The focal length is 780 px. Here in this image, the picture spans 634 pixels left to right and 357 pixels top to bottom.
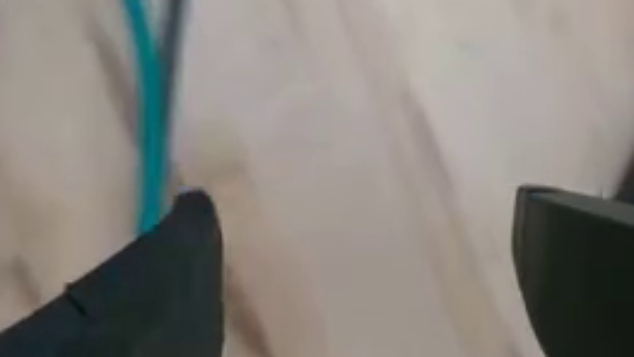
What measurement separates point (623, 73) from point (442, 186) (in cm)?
5.7

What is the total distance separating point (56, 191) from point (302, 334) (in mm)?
68

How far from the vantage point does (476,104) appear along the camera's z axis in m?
0.20

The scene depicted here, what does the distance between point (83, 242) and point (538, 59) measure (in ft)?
0.40

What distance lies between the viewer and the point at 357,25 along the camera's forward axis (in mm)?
196

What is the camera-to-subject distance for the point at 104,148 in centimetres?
18.9

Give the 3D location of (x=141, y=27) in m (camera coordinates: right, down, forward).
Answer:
(-0.044, -0.038, 0.191)

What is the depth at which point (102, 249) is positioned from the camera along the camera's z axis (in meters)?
0.19

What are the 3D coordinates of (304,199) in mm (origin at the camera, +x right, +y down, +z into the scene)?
(-3, 5, 194)

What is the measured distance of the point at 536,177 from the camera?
20.1cm

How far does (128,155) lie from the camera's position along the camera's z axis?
0.19 meters

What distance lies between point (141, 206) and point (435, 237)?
7.3 centimetres

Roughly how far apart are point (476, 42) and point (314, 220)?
0.06m

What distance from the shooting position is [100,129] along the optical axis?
189 mm

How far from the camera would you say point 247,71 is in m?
0.19

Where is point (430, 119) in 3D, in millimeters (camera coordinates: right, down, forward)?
(29, -15, 198)

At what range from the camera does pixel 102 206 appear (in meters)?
0.19

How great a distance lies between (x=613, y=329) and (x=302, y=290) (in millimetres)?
113
